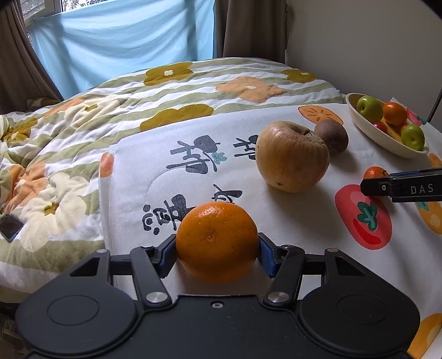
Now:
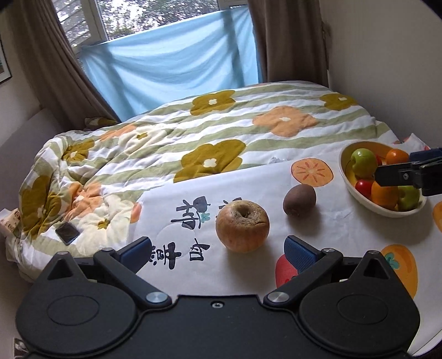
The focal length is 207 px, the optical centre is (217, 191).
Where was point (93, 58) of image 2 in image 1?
[43, 31]
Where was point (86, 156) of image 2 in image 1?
[28, 135]
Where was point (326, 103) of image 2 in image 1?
[289, 77]
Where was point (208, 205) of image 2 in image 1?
[218, 144]
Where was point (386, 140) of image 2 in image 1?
hidden
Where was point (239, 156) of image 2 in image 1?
hidden
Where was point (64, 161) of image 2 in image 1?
[4, 142]
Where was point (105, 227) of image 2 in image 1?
[53, 212]
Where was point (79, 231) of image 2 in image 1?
[23, 222]
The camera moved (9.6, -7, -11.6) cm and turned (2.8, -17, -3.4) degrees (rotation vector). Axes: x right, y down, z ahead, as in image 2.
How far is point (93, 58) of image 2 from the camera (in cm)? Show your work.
In image 1: (43, 31)
Lens distortion: too large to triangulate
Depth by eye ≈ 113.2 cm
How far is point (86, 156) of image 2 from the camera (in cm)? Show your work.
In image 1: (28, 135)
Lens distortion: too large to triangulate
Depth by eye ≈ 97.1 cm
